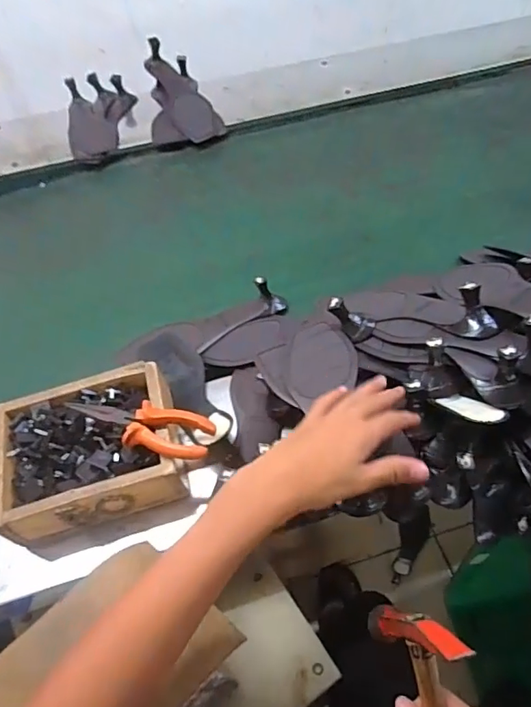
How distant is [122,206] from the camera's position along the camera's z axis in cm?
90.5

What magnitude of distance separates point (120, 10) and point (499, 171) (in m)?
1.309

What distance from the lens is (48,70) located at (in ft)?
5.656

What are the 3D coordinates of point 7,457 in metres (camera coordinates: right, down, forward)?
(-0.266, 0.112, 0.544)

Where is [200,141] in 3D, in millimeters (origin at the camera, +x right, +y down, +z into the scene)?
(-118, -393, 1024)

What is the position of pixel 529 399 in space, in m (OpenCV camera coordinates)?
(0.253, 0.045, 0.459)

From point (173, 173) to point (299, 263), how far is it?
334 mm

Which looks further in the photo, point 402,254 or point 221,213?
point 221,213

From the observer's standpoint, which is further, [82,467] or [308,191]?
[308,191]

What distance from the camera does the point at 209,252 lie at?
826 mm

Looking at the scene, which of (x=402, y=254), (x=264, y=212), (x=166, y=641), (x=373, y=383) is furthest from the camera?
(x=264, y=212)

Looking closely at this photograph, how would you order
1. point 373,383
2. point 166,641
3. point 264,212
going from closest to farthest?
1. point 166,641
2. point 373,383
3. point 264,212

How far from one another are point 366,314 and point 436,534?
894 millimetres

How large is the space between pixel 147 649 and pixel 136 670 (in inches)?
0.56

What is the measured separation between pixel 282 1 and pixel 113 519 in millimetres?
1805

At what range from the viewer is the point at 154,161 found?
0.996m

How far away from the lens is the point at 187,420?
1.724 feet

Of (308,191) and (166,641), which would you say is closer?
(166,641)

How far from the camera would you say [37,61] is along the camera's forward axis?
173.6cm

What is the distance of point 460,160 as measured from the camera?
0.927 m

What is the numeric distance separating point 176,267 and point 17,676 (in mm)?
566

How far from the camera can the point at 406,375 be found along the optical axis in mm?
514

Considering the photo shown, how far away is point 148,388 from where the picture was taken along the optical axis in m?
0.571
